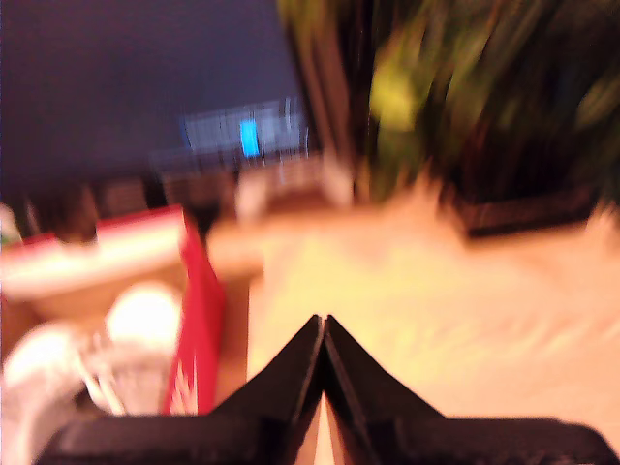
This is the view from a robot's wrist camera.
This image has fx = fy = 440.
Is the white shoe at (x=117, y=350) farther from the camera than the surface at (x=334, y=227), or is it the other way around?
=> the surface at (x=334, y=227)
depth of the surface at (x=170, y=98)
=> 16.2 in
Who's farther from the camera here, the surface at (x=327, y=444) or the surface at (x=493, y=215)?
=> the surface at (x=493, y=215)
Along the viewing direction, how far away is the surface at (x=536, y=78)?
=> 13.8 in
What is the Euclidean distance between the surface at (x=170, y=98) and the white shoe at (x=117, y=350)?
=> 9.0 in
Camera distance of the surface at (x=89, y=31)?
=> 15.1 in
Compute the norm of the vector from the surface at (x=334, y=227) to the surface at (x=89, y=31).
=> 11.9 in
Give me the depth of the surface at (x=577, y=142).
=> 16.5 in
